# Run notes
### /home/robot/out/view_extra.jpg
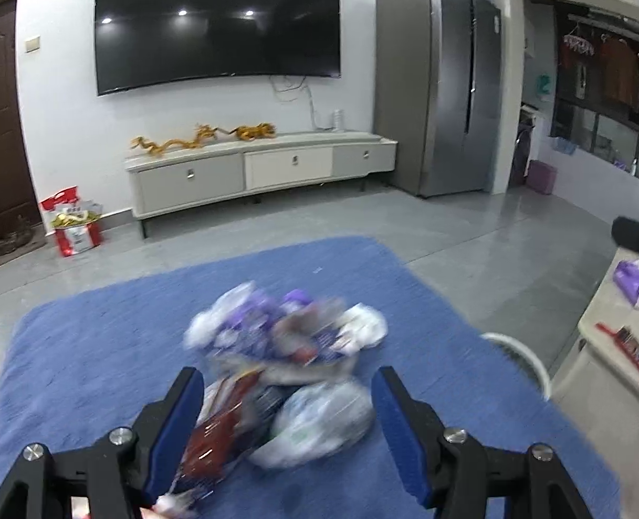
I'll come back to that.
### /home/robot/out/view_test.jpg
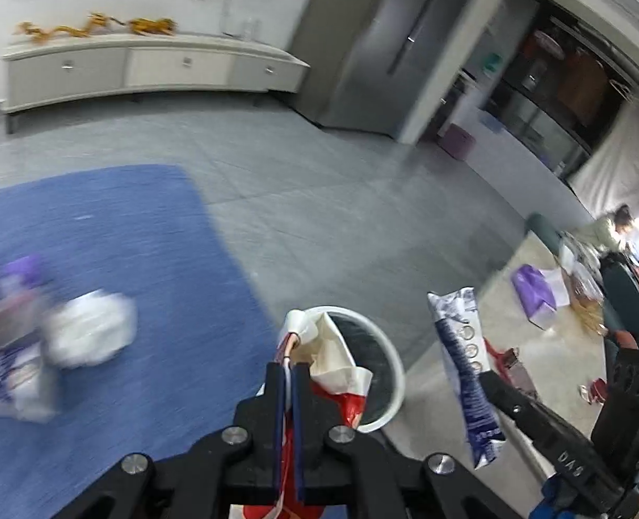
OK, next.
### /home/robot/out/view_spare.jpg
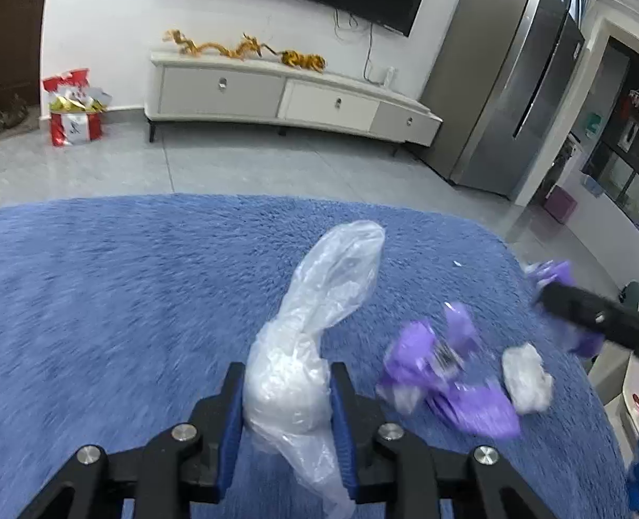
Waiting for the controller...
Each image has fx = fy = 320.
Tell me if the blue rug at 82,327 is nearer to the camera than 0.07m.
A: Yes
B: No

B

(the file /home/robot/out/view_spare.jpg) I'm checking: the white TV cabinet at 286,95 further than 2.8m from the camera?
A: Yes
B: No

B

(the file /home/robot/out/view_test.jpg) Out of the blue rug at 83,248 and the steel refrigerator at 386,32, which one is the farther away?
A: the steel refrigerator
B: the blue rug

A

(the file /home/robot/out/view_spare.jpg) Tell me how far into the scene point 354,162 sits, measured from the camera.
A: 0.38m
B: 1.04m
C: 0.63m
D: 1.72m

D

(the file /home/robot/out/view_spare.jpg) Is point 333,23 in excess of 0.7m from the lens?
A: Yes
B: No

A

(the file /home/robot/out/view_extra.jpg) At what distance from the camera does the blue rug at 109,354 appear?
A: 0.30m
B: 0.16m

A

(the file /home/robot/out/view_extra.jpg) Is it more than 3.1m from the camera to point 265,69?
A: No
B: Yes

A

